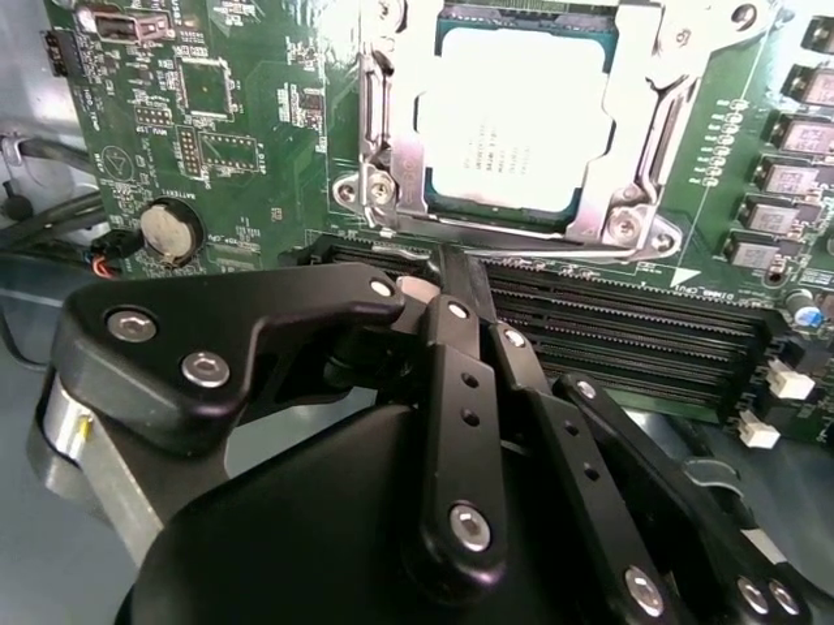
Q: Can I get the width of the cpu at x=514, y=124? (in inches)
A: approx. 1.9 inches
